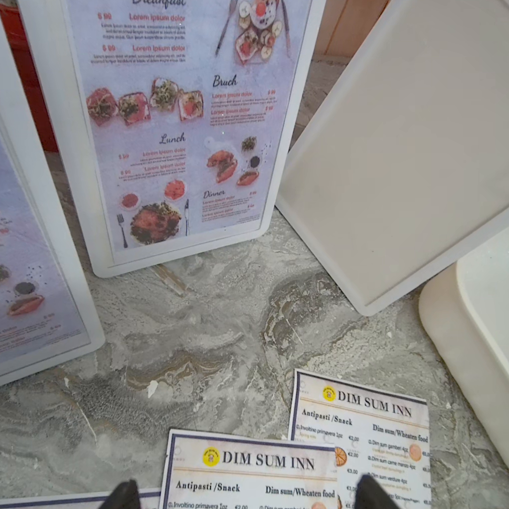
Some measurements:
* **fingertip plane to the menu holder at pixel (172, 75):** 16.5 cm.
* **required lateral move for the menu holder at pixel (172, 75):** Left.
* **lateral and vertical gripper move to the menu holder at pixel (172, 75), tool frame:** 4.2 cm to the left / 10.8 cm up.
